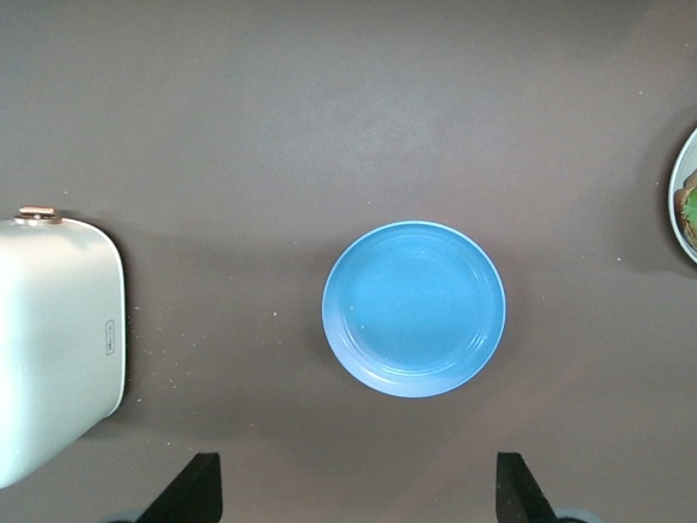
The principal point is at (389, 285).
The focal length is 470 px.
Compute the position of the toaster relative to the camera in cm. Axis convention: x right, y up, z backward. (-29.2, -0.9, -41.3)
